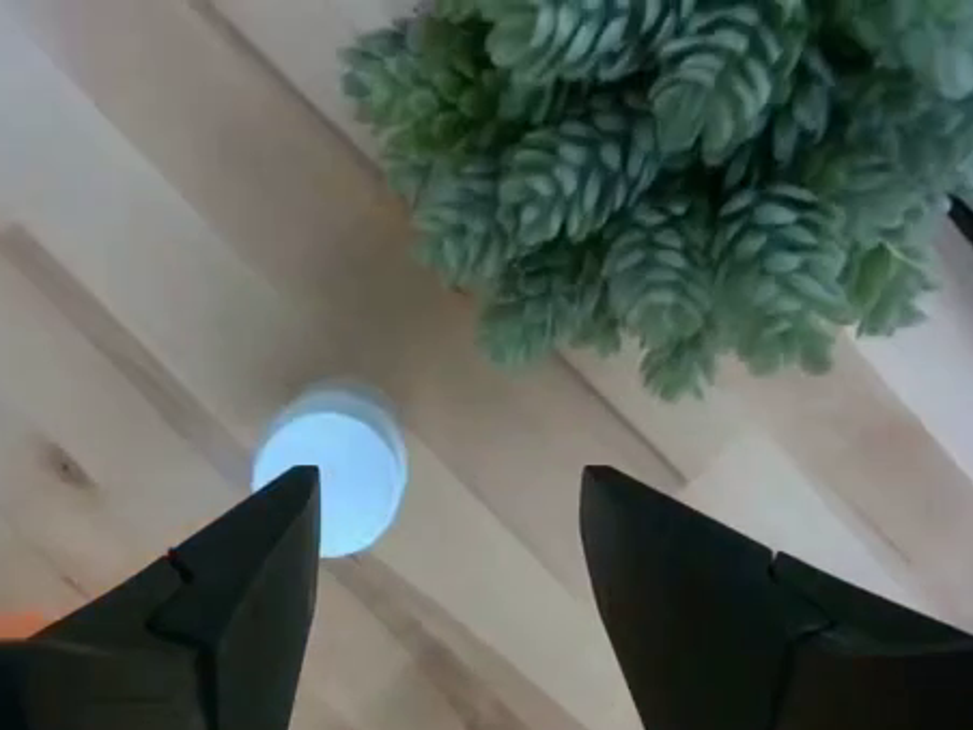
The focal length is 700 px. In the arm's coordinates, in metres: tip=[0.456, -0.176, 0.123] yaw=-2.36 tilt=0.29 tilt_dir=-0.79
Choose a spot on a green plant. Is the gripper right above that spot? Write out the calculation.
Green plant: pixel (679, 164)
Going straight down, the gripper lands at: (429, 410)
Gap right in the image ≈ 0.040 m
Gap up in the image ≈ 0.057 m
Image right, in the arm's axes = (cos(yaw), sin(yaw)) = (cos(-2.36), sin(-2.36)) = (-0.710, -0.704)
Image up, in the arm's axes = (-sin(yaw), cos(yaw)) = (0.704, -0.710)
Move = gap right * image right + gap up * image up = 0.040 * (-0.710, -0.704) + 0.057 * (0.704, -0.710) = (0.012, -0.069) m
New position = tip + move = (0.456, -0.176) + (0.012, -0.069) = (0.468, -0.245) m
Distance to move = sqrt(0.012^2 + (-0.069)^2) = 0.070 m
Lined up (within 0.02 m)? 0.070 >= 0.02, so no
